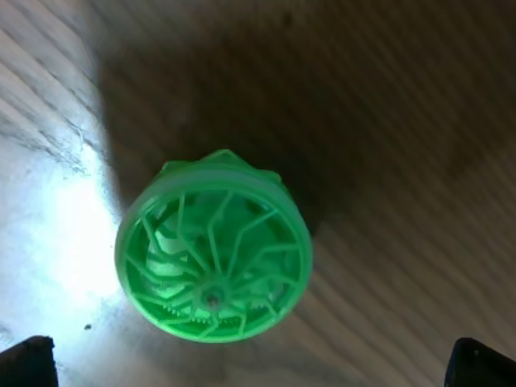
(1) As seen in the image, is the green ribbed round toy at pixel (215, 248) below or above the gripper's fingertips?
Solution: above
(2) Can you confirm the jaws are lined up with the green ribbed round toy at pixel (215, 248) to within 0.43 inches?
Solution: no
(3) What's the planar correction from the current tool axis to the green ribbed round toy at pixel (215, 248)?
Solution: left: 0.3 inches / up: 0.8 inches
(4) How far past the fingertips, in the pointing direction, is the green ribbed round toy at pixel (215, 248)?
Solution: 0.6 inches
